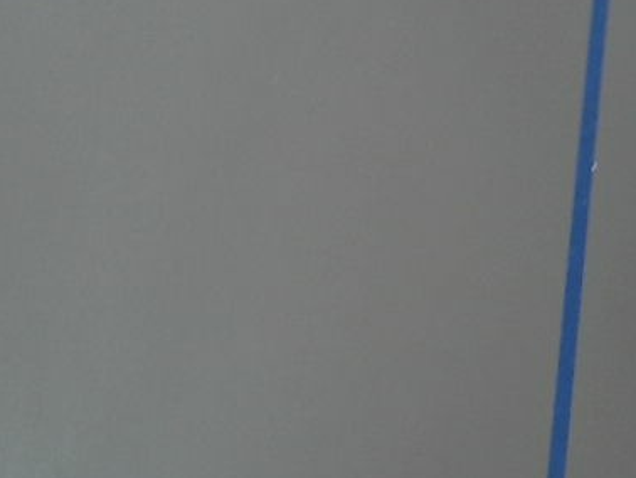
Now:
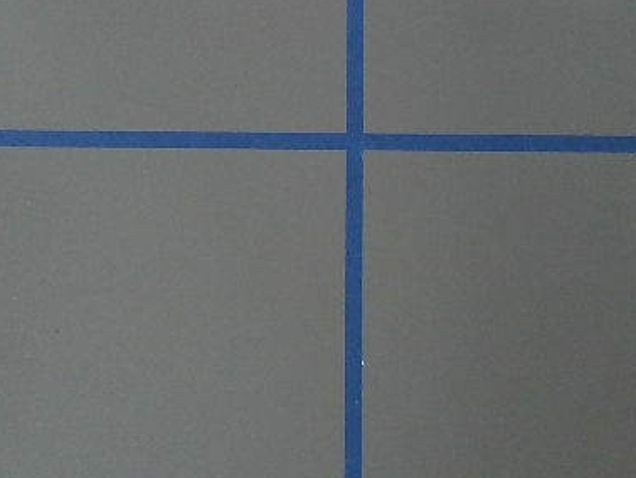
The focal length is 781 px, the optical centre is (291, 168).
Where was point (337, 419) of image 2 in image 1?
[561, 219]
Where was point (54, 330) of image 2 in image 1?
[306, 112]
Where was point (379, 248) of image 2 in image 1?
[616, 67]
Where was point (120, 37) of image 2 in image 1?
out of view
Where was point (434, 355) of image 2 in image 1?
out of view
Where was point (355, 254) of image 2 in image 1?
[593, 71]
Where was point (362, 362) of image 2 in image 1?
[590, 169]
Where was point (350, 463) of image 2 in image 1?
[570, 260]
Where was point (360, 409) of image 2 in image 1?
[584, 212]
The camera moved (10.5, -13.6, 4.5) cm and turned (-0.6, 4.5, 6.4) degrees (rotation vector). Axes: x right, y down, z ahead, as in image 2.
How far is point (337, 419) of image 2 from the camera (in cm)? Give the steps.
Same point in image 1: (561, 219)
Lens distortion: small
Without the rotation = (561, 219) rotated by (0.6, -4.5, -6.4) degrees = (497, 183)
Disparity in y = 183 − 419 = -236 px
Pixels from centre = 183 − 168 = 15 px
Depth = (focal length × move down − pixels from centre × move ahead) / disparity = (781 × (-13.6) − 15 × 4.5) / (-236) = (-10621.6 − 67.5) / (-236) = -10689.1 / (-236) = 45.3 cm
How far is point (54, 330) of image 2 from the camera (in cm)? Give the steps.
Same point in image 1: (306, 112)
Lens distortion: small
Without the rotation = (306, 112) rotated by (0.6, -4.5, -6.4) degrees = (238, 106)
Disparity in y = 106 − 330 = -224 px
Pixels from centre = 106 − 168 = -62 px
Depth = (focal length × move down − pixels from centre × move ahead) / disparity = (781 × (-13.6) − (-62) × 4.5) / (-224) = (-10621.6 − (-279)) / (-224) = -10342.6 / (-224) = 46.2 cm
